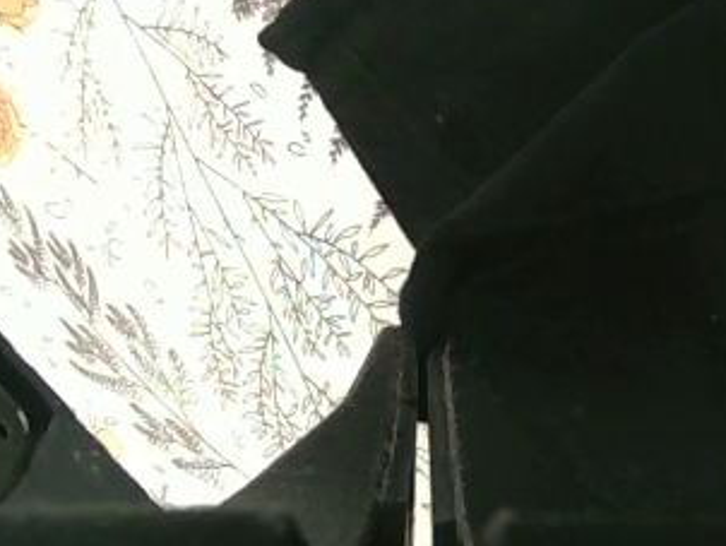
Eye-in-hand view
[request] Would you say the point at (181, 333) is behind the point at (405, 205), depth-wise, from the camera's view? Yes or no?
[reply] Yes.
[request] Would you say the point at (73, 181) is behind the point at (373, 304), depth-wise, from the camera's view? Yes or no?
[reply] Yes.
[request] Can you tell how far the point at (481, 157) is from the camera? Use millimeters. Tell me briefly.
[reply] Roughly 199mm.
[request] How far is the point at (397, 186) from me, looking through this camera? Use millimeters. Answer in a sentence.
[reply] Its depth is about 213mm.
[request] How much distance separates the camera from the point at (275, 30)? Use millimeters. Tell me briefly.
[reply] 217mm, roughly.
[request] Kindly provide the distance between the point at (181, 333) and the point at (405, 205). Use millimeters. Tell me briefly.
[reply] Looks like 86mm.
